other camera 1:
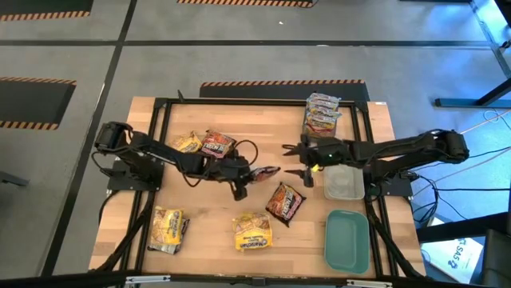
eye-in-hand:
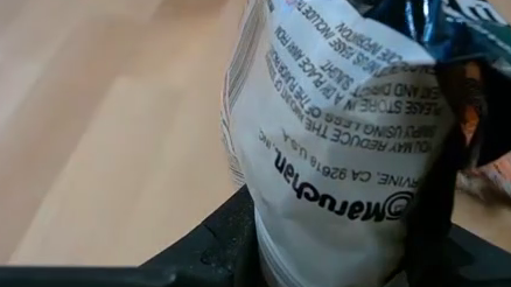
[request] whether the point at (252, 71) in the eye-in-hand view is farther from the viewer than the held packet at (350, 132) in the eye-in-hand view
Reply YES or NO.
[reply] YES.
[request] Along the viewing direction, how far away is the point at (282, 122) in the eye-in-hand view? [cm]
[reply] 7
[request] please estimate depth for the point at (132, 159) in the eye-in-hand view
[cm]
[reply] 22
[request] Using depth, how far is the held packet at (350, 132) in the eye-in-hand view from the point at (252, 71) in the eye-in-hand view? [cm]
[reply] 3
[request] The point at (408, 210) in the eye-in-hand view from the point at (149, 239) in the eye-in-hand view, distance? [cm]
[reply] 16
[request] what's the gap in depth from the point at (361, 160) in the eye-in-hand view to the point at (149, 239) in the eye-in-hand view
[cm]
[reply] 14
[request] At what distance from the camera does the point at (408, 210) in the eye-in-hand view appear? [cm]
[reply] 7
